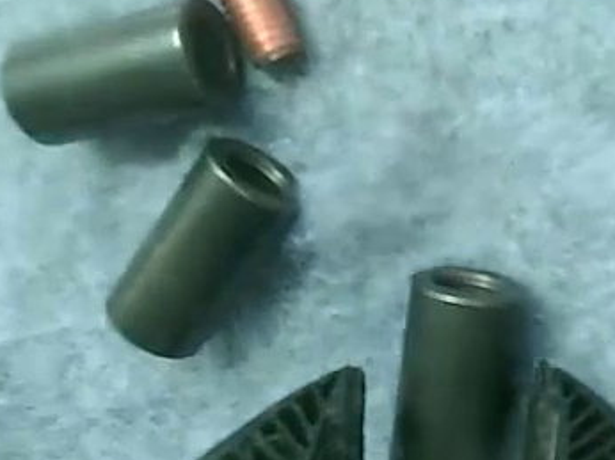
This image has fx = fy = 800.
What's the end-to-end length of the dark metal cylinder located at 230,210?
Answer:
roughly 4 centimeters
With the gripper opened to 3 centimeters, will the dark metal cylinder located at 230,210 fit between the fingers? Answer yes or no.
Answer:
yes
